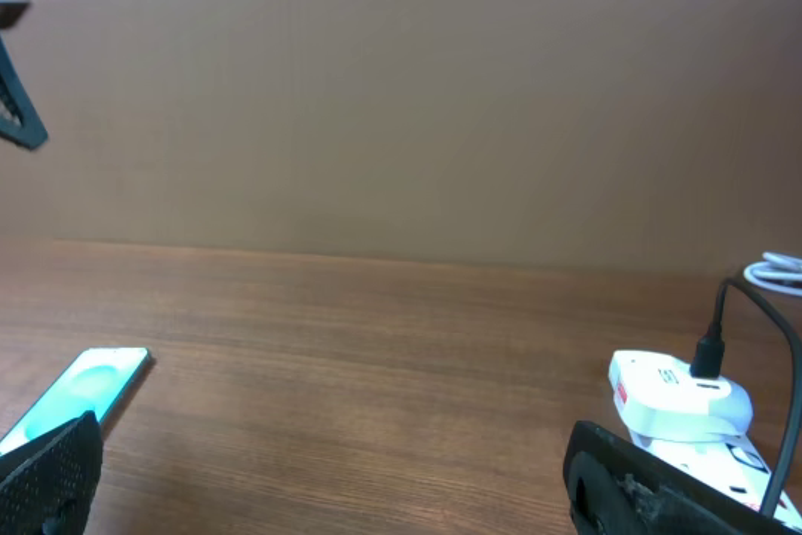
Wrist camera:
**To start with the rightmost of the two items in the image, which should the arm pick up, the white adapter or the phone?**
the white adapter

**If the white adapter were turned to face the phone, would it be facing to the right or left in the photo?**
left

